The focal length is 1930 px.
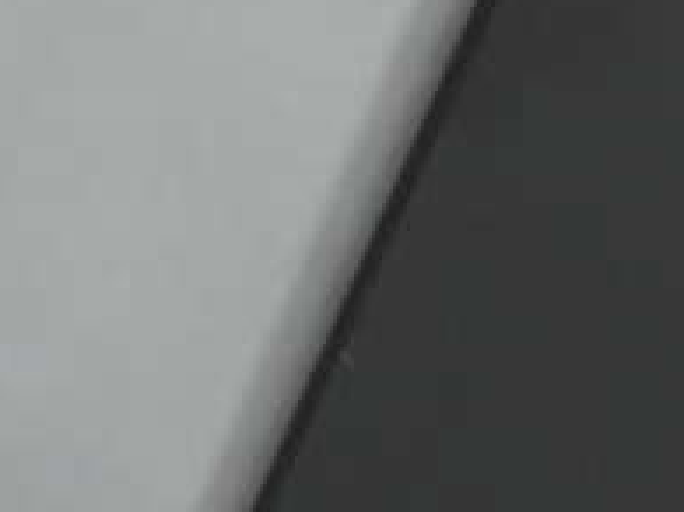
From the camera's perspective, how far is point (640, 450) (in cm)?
23.5

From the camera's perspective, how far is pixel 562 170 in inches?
8.92

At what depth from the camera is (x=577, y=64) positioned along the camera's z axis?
22.3cm

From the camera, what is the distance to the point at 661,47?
0.222 meters

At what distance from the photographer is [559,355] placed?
232 millimetres

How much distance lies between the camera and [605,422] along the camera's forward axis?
0.234 metres

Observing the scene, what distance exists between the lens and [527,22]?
0.729 feet
